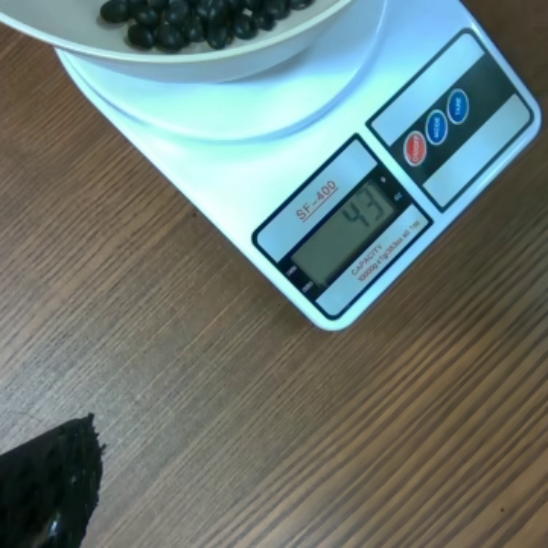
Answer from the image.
fingertips to the scale @ (331, 154) ... 0.4 cm to the left, 2.4 cm up, 15.0 cm forward
the bowl @ (226, 63) along-axis offset from fingertips ... 8.2 cm
the bowl @ (226, 63) horizontal side vs hand ... left
Vertical direction from the tool axis to the bowl @ (226, 63) in wrist view ... up
